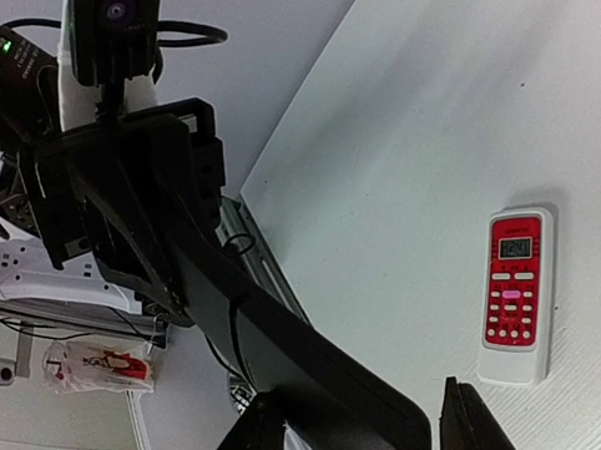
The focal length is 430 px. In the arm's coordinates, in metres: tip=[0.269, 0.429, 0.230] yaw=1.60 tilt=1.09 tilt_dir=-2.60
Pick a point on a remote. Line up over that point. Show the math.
Remote: at (518, 307)
Spot straight below the gripper: (358, 411)
Gap right in the image: about -0.052 m, after correcting for the viewing angle (in raw pixels, the point is right of the landing spot)
Gap up in the image: about 0.051 m
Image right, in the arm's axes = (cos(yaw), sin(yaw)) = (cos(1.60), sin(1.60)) = (-0.029, 1.000)
Image up, in the arm's axes = (-sin(yaw), cos(yaw)) = (-1.000, -0.029)
Move = gap right * image right + gap up * image up = -0.052 * (-0.029, 1.000) + 0.051 * (-1.000, -0.029) = (-0.049, -0.053) m
New position = tip + move = (0.269, 0.429) + (-0.049, -0.053) = (0.220, 0.376) m
Length of the move = sqrt((-0.049)^2 + (-0.053)^2) = 0.072 m
Lined up to begin with (within 0.02 m)? 0.072 >= 0.02, so no
